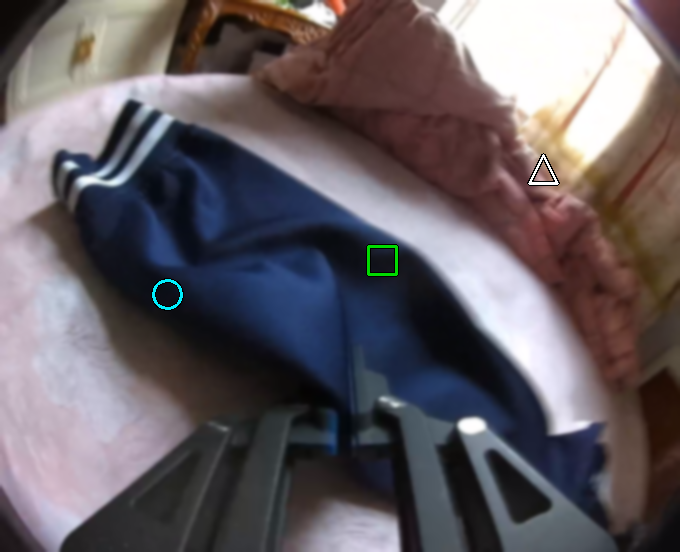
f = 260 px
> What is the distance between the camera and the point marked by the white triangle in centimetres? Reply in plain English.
About 45.7 centimeters from the camera.
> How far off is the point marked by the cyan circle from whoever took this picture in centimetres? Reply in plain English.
It's about 8.5 centimeters away.
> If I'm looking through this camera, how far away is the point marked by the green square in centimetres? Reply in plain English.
Roughly 15.1 centimeters.
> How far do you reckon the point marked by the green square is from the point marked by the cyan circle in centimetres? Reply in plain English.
~11.4 centimeters
